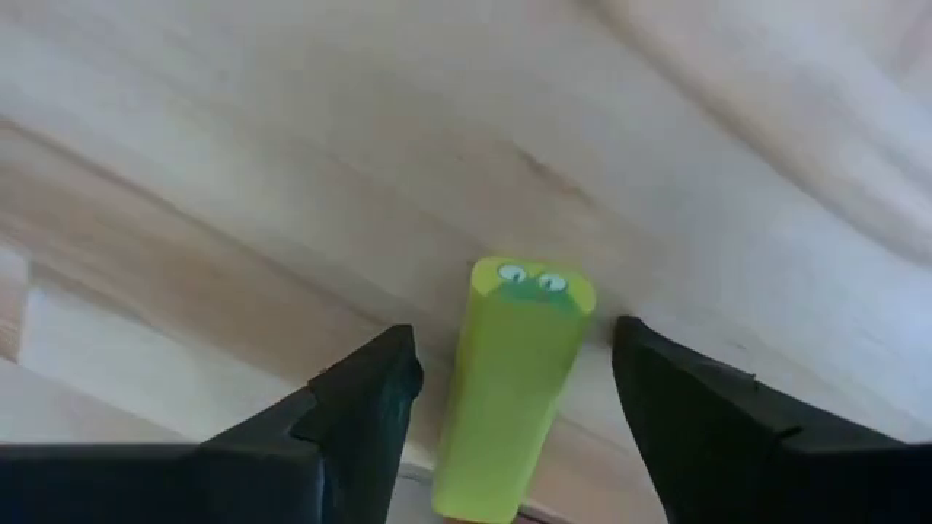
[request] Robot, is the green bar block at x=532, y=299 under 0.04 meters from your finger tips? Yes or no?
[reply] Yes.
